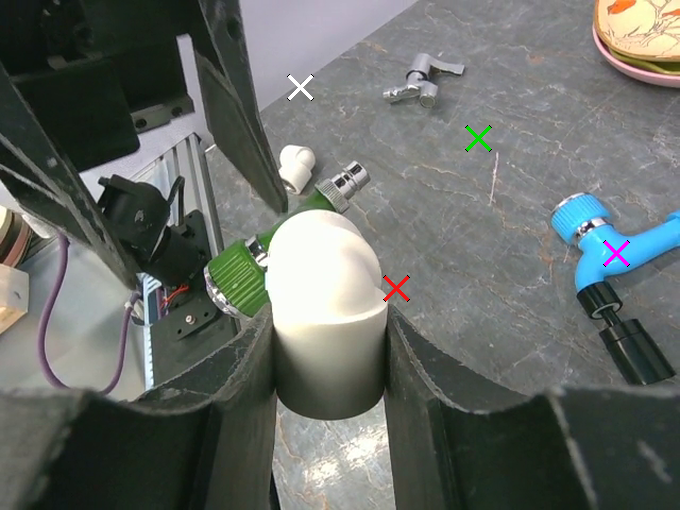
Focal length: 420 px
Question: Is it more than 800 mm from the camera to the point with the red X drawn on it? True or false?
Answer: False

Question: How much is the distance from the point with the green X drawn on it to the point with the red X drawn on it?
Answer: 189 mm

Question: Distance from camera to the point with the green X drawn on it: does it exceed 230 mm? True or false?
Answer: True

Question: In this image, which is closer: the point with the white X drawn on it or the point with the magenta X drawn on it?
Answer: The point with the magenta X drawn on it

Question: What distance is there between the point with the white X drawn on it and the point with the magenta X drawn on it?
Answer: 518 mm

